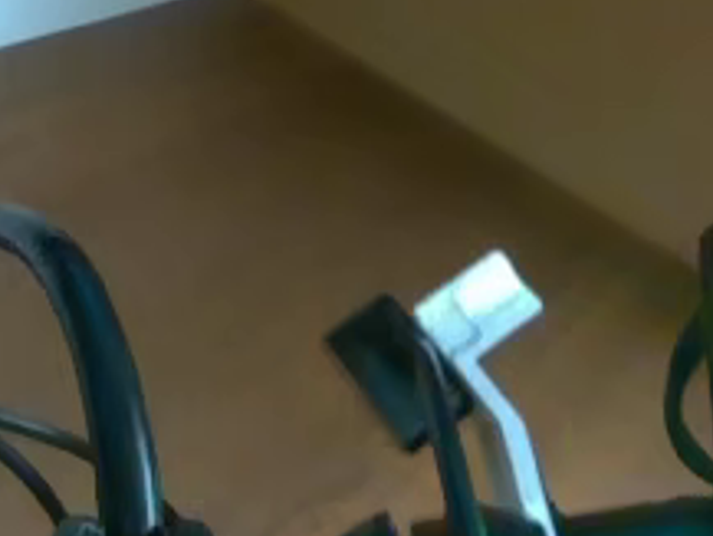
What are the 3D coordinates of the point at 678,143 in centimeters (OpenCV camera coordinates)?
(24.3, -9.8, 87.9)

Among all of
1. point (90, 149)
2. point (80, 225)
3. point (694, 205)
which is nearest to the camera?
point (80, 225)

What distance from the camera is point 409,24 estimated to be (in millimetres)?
955

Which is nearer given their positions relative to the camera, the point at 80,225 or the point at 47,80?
the point at 80,225

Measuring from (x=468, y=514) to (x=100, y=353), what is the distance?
0.176 m

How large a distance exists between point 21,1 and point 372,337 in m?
0.573

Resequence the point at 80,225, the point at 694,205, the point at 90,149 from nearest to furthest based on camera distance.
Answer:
the point at 80,225, the point at 90,149, the point at 694,205

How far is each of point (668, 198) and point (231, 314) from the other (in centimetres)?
41.0

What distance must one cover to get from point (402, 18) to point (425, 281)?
30.5 cm

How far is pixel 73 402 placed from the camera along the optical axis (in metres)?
0.550

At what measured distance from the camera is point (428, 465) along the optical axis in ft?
2.037

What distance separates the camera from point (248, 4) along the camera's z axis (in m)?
0.992

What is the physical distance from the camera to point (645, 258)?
89.2cm

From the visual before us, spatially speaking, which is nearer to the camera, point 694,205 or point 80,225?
point 80,225

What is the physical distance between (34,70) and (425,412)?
0.574m

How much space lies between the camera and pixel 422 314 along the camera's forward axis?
30.3 cm

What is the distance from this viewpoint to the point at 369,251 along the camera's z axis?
29.85 inches

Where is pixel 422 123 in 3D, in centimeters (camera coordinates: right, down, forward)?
(5.2, -12.4, 93.2)

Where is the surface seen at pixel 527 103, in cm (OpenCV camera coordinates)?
(13.8, -13.9, 92.6)

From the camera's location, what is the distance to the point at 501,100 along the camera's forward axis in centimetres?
93.6

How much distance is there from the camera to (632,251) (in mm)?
895
